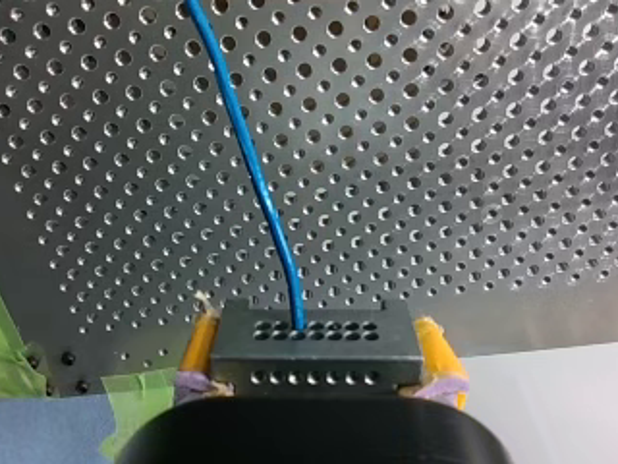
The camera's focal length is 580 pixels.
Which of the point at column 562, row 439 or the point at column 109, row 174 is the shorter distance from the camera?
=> The point at column 109, row 174
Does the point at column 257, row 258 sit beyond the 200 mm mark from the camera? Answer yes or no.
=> Yes
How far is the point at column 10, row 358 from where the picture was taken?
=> 451 mm
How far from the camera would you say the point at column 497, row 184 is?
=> 376 mm
